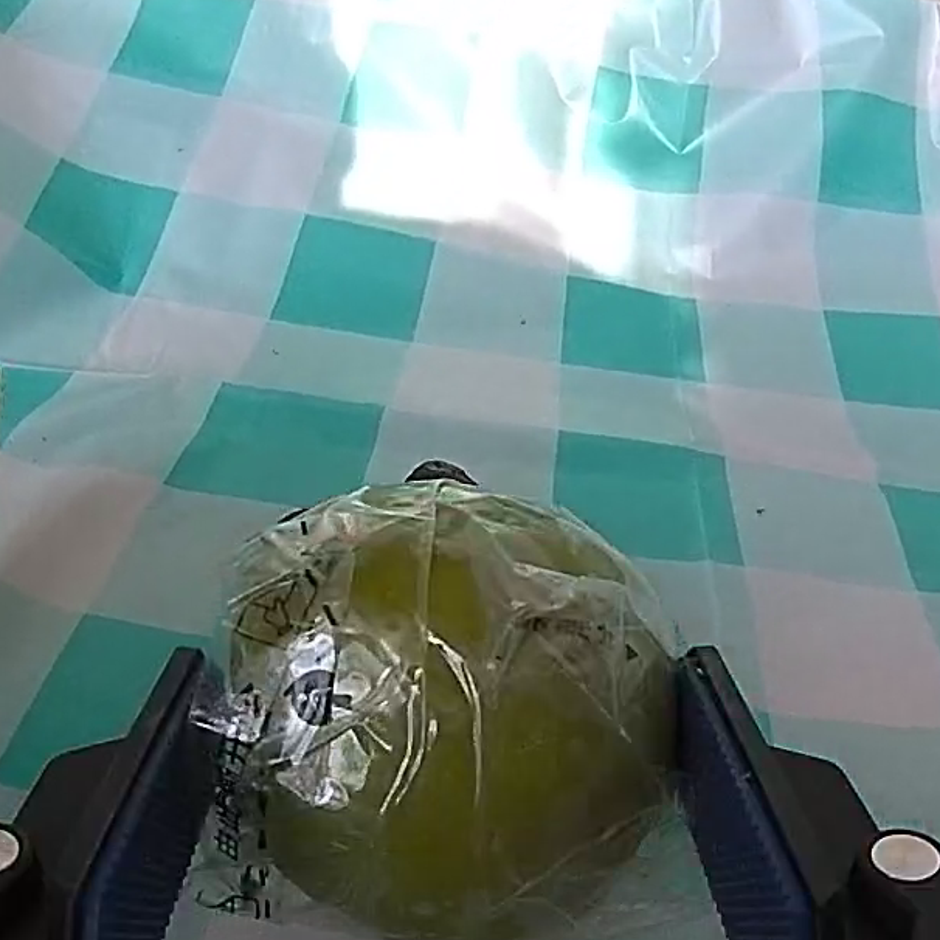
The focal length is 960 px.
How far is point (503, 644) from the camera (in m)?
0.095
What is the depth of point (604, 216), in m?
0.420
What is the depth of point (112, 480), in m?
0.274
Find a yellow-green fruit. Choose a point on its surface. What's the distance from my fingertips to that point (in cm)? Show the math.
Where the fingertips would meet: at (453, 696), depth ≈ 12.9 cm
Yellow-green fruit: at (452, 660), depth ≈ 9.5 cm
Forward = object depth - fingertip depth = 9.5 - 12.9 = -3.4 cm
Right of the fingertips ≈ 0.0 cm
Down from the fingertips ≈ -1.4 cm
Straight-line distance = sqrt(forward^2 + right^2 + down^2) = sqrt((-3.4)^2 + 0.0^2 + (-1.4)^2) = 3.7 cm
